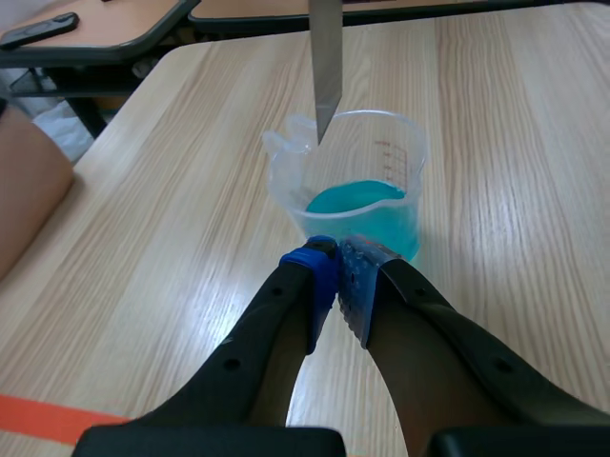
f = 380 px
Give the depth of the spot at (x=446, y=94) relative to the camera. I need it in inches.
about 15.5 inches
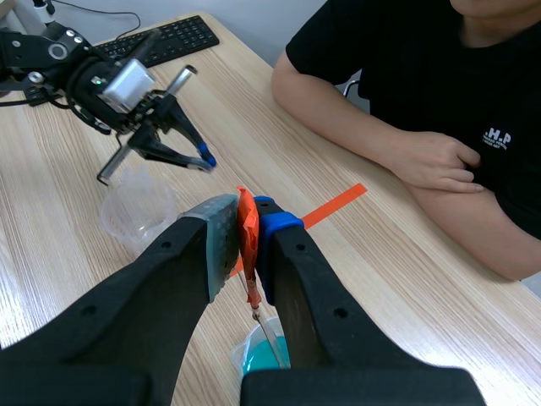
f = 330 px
Give the depth of the spot at (x=30, y=41) relative to the camera. I need it in inches.
about 12.2 inches
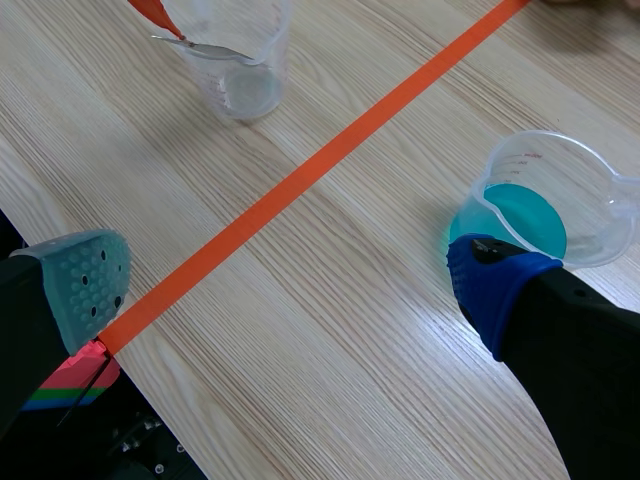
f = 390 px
Give the depth of the spot at (x=298, y=241) relative to the camera. I need it in inches.
about 12.5 inches
